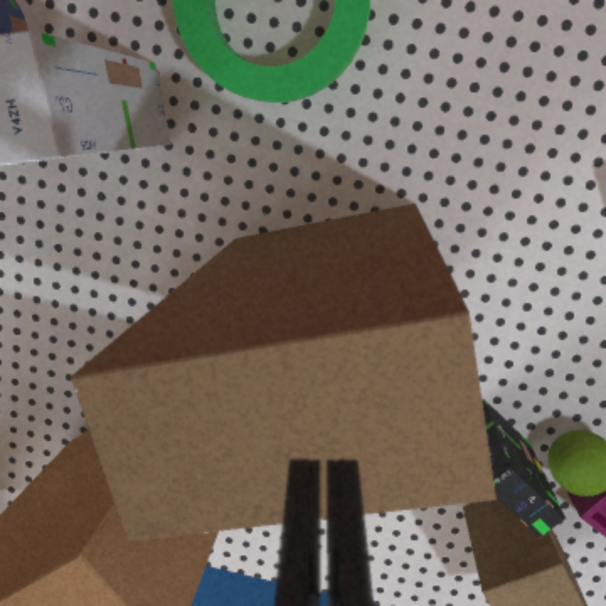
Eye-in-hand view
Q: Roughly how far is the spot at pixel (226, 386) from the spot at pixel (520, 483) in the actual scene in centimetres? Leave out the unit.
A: 23.3
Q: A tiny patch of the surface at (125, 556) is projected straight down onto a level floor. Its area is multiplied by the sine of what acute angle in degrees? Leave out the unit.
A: 0
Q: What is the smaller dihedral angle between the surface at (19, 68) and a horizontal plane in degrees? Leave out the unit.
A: 0
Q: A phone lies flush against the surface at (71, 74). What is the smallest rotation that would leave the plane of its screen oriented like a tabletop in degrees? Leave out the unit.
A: 90
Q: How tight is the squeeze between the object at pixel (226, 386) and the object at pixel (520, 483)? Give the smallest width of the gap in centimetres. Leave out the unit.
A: 8.9
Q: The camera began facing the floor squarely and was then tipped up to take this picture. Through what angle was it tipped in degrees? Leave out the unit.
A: 18
